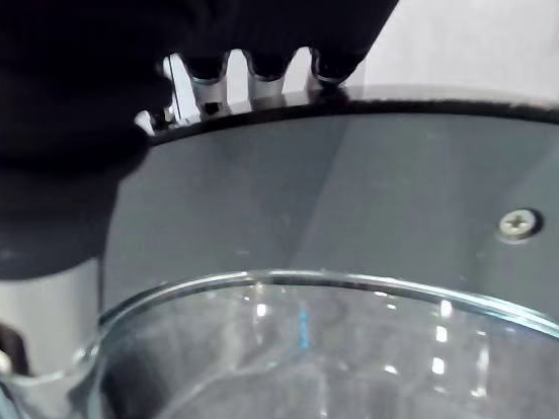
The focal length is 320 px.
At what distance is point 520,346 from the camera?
180mm

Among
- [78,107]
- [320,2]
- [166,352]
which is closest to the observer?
[78,107]

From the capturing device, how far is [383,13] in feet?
0.28

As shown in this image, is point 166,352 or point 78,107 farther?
point 166,352

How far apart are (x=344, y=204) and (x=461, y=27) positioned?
0.62m

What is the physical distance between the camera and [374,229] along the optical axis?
0.365 feet

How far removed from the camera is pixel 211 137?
0.10 metres

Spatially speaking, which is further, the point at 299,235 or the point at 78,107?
the point at 299,235

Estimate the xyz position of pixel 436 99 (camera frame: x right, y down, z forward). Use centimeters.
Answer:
(4.1, -2.9, 8.7)

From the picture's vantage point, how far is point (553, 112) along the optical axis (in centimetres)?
8.3

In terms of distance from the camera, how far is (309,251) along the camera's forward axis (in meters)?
0.12

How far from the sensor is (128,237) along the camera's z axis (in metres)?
0.12

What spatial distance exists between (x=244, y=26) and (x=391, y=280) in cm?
9.7

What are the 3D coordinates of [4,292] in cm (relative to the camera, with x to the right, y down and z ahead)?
(-5.8, 1.8, 6.3)

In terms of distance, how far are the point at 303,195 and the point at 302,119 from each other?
1.00 inches

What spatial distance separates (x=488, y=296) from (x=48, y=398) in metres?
0.15

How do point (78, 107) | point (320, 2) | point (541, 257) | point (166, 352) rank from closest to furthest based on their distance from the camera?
point (78, 107) < point (320, 2) < point (541, 257) < point (166, 352)

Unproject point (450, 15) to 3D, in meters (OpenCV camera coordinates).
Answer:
(0.285, -0.325, 0.566)

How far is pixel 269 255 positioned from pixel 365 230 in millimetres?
37

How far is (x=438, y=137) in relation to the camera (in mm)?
90

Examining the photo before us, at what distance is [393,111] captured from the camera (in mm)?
90

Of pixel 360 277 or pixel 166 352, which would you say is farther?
pixel 166 352

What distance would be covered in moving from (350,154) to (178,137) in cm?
5.4
